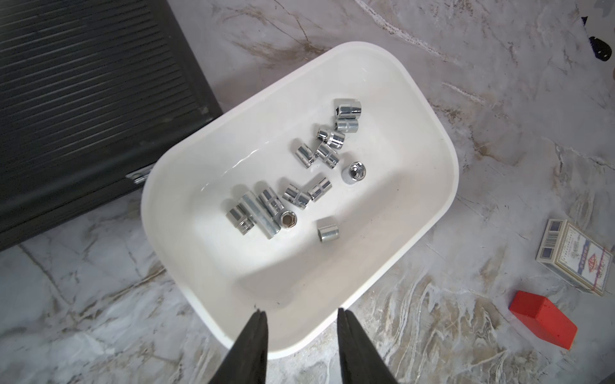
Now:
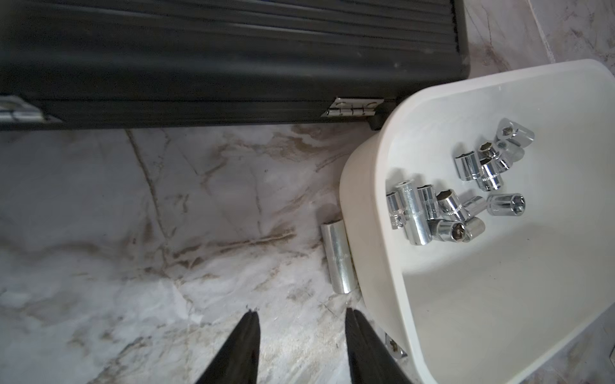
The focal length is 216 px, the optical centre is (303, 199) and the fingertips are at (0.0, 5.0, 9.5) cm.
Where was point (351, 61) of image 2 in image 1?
[107, 156]
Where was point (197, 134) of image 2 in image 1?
[69, 226]
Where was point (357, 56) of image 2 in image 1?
[107, 152]
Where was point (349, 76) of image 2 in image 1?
[114, 163]
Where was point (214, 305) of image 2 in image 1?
[121, 338]
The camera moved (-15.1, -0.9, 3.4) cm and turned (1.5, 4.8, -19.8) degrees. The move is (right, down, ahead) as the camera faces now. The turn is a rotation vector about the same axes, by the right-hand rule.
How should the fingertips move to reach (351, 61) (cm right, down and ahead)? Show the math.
In image 1: (107, 156)
Lens distortion: small
Without the rotation = (107, 156) rotated by (-1.5, -4.8, 19.8) degrees = (102, 87)
Shift in x = 102 - 351 = -249 px
Pixels from centre = 102 - 303 = -201 px
Depth = (focal length * move right - pixels from centre * move ahead) / shift = (216 * (-15.1) - (-201) * 3.4) / (-249) = (-3261.6 - (-683.4)) / (-249) = -2578.2 / (-249) = 10.4 cm
Right of the camera ≈ 2.3 cm
Down from the camera ≈ -6.2 cm
Offset = (right, down, depth) - fingertips = (2.3, -6.2, 10.4) - (0.0, 5.0, 9.5) = (2.3, -11.2, 0.9) cm
Between the fingers? no
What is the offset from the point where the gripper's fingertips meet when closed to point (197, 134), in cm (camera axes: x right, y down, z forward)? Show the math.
In image 1: (69, 226)
Lens distortion: small
Without the rotation = (69, 226) rotated by (-1.5, -4.8, 19.8) degrees = (31, 142)
Shift in x = 31 - 197 = -166 px
Pixels from centre = 31 - 303 = -272 px
Depth = (focal length * move right - pixels from centre * move ahead) / shift = (216 * (-15.1) - (-272) * 3.4) / (-166) = (-3261.6 - (-924.8)) / (-166) = -2336.8 / (-166) = 14.1 cm
Right of the camera ≈ -6.9 cm
Down from the camera ≈ -4.0 cm
Offset = (right, down, depth) - fingertips = (-6.9, -4.0, 14.1) - (0.0, 5.0, 9.5) = (-6.9, -9.0, 4.6) cm
Between the fingers? no
